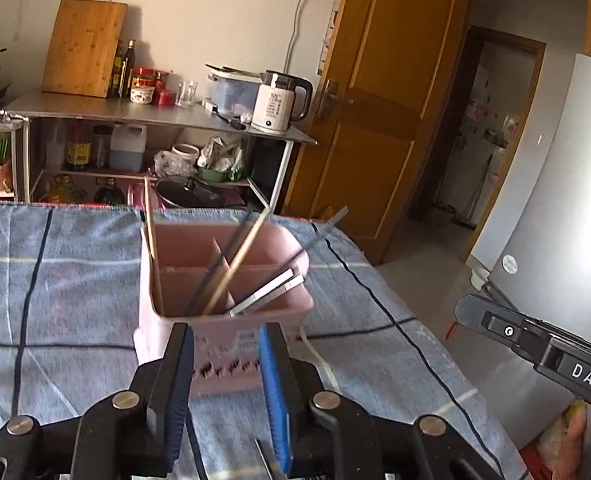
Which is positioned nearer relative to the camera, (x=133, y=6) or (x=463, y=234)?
(x=133, y=6)

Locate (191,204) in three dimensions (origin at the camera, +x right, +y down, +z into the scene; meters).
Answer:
(-0.415, -0.145, 1.367)

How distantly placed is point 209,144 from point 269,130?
0.347m

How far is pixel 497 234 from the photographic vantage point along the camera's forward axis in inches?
101.56

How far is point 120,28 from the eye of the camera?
1.158 metres

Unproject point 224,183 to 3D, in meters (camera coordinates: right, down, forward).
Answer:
(-0.336, -0.272, 1.641)

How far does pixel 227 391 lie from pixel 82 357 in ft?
0.499

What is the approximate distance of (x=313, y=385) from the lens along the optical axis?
9.0 centimetres

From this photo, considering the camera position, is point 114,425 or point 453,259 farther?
point 453,259

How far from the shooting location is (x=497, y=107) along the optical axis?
3.265 metres

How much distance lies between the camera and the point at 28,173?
980mm

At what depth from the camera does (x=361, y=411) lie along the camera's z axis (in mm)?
77

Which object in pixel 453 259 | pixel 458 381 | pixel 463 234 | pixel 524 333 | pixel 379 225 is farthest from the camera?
pixel 463 234

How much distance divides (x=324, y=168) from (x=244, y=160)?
0.391 m

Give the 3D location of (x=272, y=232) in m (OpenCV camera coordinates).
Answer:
(-0.024, -0.007, 0.365)

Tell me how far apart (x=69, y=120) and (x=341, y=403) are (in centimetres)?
156.5

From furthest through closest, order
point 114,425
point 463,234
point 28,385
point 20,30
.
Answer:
point 463,234 → point 20,30 → point 28,385 → point 114,425

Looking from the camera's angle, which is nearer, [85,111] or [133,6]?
[85,111]

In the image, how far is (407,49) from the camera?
4.829 ft

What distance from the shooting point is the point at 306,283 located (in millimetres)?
542

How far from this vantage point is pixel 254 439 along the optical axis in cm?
29.1

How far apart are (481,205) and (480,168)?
43.3 cm

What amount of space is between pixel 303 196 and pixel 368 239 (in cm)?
58.2
